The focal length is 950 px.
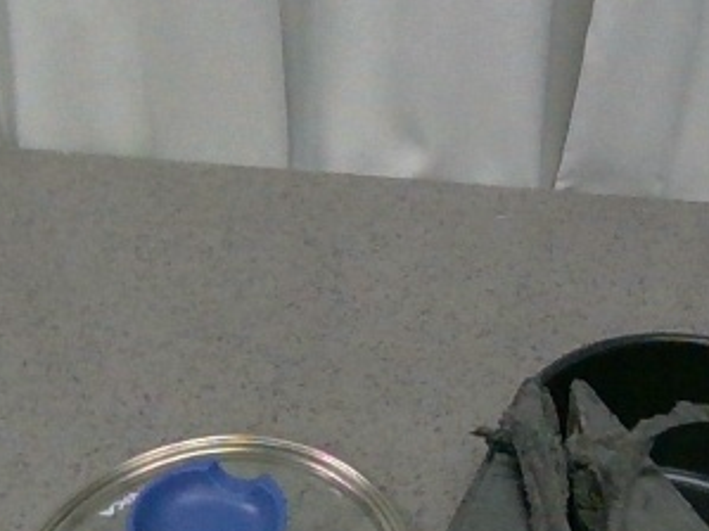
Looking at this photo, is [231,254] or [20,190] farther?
[20,190]

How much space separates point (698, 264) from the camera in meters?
0.609

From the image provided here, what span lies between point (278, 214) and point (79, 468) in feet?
0.786

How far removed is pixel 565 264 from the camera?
23.90 inches

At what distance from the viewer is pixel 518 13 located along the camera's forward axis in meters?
0.602

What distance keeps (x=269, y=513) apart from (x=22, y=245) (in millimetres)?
320

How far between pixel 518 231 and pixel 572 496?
1.849 ft

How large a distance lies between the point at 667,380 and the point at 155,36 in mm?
419

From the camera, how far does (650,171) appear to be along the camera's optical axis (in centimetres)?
66.7

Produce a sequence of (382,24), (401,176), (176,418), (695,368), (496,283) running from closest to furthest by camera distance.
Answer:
(695,368) < (176,418) < (496,283) < (382,24) < (401,176)

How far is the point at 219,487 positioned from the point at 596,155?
1.274ft

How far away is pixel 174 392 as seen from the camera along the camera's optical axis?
1.670 ft

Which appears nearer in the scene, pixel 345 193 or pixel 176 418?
pixel 176 418

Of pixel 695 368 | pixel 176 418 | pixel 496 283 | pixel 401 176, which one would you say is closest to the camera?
pixel 695 368

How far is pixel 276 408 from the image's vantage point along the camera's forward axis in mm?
498

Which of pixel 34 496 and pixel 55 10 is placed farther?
pixel 55 10

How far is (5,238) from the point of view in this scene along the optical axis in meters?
0.630

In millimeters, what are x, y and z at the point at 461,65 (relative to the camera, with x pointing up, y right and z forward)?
(135, 72, 631)

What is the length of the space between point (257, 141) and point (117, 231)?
0.122 m

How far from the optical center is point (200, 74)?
0.667 meters

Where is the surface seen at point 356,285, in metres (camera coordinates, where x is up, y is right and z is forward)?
(-0.012, 0.003, 0.586)

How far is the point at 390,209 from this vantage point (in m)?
0.659

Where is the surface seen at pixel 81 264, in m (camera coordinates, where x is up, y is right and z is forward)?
(0.001, -0.167, 0.604)
